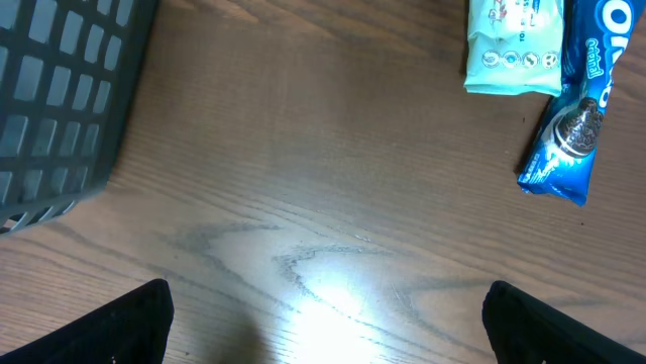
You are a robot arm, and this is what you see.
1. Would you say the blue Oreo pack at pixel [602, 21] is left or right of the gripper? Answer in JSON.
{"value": "right"}
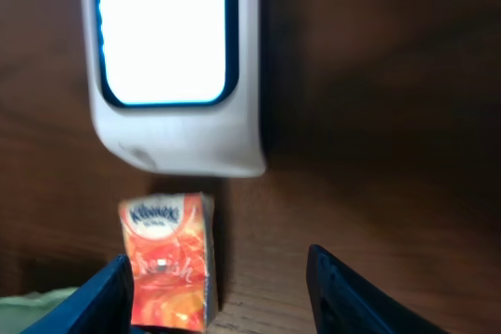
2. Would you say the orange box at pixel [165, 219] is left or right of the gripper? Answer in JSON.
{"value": "left"}
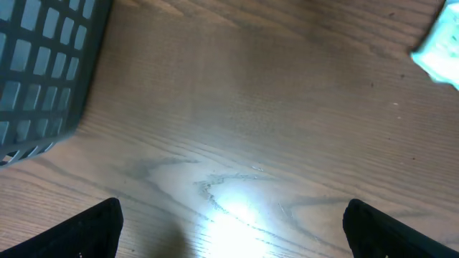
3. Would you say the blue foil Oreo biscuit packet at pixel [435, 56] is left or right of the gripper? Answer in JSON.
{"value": "right"}
